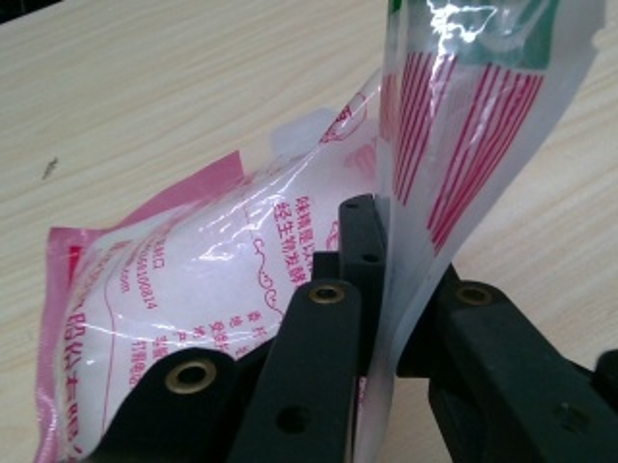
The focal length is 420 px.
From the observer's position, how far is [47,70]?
314 millimetres

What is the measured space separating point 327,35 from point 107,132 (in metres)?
0.143

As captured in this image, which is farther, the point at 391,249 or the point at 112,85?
the point at 112,85

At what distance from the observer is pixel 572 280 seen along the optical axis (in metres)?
0.141

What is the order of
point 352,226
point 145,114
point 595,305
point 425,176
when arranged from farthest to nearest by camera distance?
point 145,114 > point 595,305 > point 352,226 > point 425,176

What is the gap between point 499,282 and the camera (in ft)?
0.483

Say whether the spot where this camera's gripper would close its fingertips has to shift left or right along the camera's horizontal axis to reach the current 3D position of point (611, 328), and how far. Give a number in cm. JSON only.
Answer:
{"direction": "right", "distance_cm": 8.0}

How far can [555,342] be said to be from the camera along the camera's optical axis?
0.131m

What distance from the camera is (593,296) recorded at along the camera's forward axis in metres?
0.136

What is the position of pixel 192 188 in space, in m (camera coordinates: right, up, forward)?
(-0.056, 0.021, 0.208)

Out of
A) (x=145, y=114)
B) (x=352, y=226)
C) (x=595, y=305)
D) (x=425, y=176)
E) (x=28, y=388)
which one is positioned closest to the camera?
(x=425, y=176)

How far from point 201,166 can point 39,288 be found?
0.300ft

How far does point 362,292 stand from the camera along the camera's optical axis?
0.084 m

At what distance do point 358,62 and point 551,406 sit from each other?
8.74 inches

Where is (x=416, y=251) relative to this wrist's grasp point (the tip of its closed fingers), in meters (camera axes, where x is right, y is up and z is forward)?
(0.000, -0.002, -0.034)

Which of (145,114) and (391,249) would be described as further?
(145,114)

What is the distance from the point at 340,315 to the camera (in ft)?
0.229

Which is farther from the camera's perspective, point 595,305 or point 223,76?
point 223,76

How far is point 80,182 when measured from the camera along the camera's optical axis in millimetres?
236

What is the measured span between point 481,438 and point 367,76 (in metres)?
0.203

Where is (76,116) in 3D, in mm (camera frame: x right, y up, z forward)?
(-143, 71, 272)

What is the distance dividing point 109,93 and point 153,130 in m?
0.060

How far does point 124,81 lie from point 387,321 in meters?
0.265

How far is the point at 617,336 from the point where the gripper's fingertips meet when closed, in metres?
0.088

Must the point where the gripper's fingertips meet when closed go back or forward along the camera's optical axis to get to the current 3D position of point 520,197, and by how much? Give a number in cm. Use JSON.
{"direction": "forward", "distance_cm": 5.4}

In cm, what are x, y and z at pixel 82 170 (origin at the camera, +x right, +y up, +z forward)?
(-12.3, 3.3, 24.1)

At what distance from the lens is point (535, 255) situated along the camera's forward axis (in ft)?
0.489
